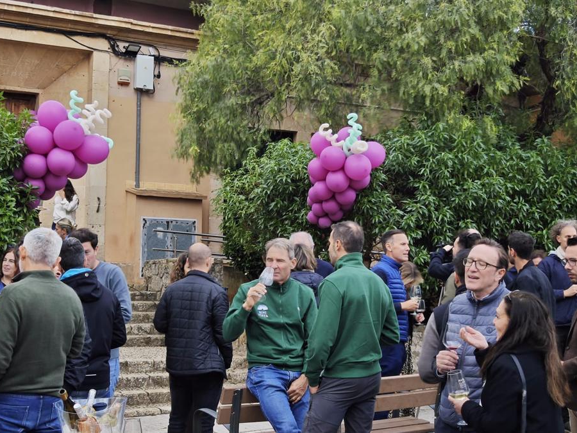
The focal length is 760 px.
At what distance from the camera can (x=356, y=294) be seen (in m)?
4.82

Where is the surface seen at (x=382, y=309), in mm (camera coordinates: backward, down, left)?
(-5111, 620, -626)

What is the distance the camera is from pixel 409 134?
36.3 feet

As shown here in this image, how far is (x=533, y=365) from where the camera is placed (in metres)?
3.76

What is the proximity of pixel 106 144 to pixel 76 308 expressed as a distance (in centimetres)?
424

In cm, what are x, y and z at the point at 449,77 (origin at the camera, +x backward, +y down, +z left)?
(-1067, -193, -224)

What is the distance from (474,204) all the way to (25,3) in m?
9.69

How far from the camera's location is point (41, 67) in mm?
15510

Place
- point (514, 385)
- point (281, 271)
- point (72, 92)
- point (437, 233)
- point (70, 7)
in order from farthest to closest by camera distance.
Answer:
point (70, 7)
point (437, 233)
point (72, 92)
point (281, 271)
point (514, 385)

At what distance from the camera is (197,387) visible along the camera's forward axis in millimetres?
5981

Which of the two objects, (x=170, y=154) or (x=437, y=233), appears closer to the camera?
(x=437, y=233)

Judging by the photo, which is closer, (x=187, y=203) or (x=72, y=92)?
(x=72, y=92)

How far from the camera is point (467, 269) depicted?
445 centimetres

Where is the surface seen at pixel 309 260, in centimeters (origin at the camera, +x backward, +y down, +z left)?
(-606, 35, -16)

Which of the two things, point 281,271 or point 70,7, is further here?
point 70,7

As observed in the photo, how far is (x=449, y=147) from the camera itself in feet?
35.4

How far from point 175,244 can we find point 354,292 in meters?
11.3

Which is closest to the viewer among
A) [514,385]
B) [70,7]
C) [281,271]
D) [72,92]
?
[514,385]

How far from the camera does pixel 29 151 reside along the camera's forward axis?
26.5 ft

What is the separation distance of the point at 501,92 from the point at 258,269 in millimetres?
5159

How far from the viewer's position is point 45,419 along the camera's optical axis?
421 cm

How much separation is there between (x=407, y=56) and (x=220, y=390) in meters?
6.47

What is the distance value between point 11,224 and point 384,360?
4058 mm
